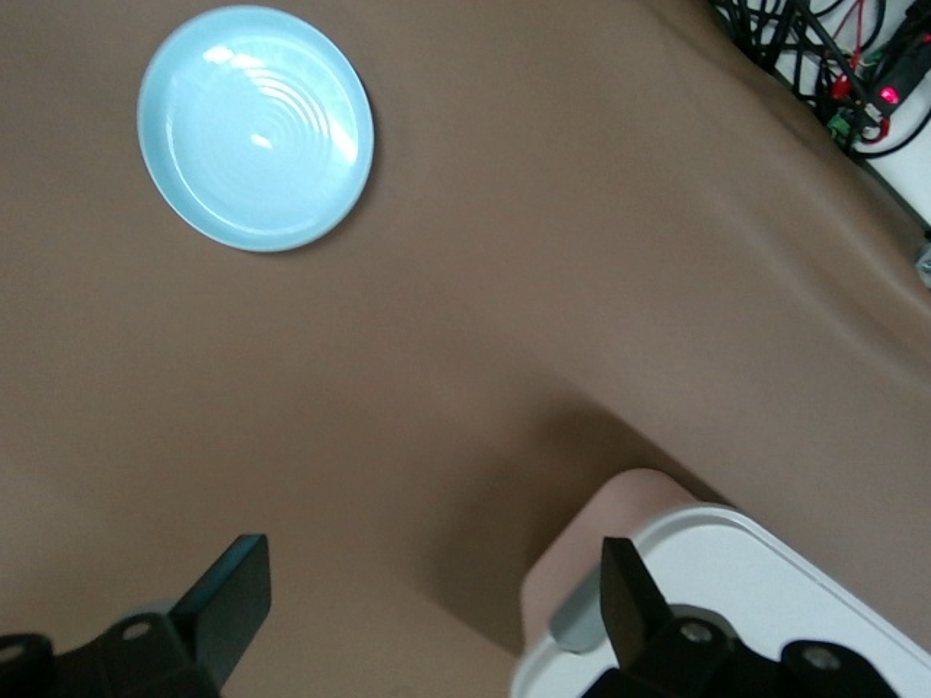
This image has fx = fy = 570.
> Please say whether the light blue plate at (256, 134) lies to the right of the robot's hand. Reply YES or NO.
NO
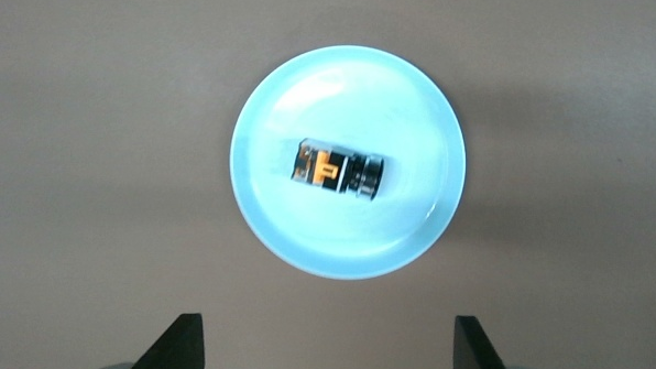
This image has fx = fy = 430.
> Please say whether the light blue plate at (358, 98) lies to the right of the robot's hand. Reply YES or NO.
YES
